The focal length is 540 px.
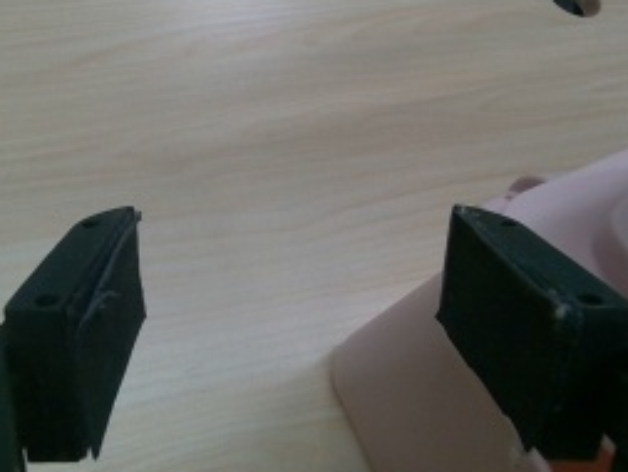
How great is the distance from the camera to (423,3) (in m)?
0.394

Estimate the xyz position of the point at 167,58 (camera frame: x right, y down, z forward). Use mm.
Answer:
(-88, -107, 312)

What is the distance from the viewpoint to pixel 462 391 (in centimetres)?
19.1

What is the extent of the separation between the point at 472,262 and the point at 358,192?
0.733ft

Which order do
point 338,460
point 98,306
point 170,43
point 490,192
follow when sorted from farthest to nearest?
point 490,192 → point 170,43 → point 338,460 → point 98,306

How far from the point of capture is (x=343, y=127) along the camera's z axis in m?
0.331

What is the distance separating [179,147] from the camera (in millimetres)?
292

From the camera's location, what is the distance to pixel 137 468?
0.230 metres

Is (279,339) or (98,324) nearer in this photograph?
(98,324)

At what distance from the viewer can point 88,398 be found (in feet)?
0.238

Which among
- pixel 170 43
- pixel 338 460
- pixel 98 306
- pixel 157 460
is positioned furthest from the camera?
pixel 170 43

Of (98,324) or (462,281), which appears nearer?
(98,324)

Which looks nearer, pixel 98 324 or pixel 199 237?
pixel 98 324

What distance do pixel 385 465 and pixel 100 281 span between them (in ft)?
0.671

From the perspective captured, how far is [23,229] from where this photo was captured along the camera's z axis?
25.0 centimetres

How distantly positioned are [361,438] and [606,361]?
0.200 m

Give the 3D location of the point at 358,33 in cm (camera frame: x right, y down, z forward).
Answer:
(2.9, -13.7, 36.5)

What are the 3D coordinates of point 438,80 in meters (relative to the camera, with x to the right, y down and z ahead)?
(0.081, -0.104, 0.369)

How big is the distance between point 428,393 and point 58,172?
0.672ft

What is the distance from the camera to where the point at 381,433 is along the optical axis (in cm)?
24.2

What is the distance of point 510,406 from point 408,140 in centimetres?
27.0

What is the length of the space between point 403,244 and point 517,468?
5.98 inches

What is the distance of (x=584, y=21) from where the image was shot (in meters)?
0.438
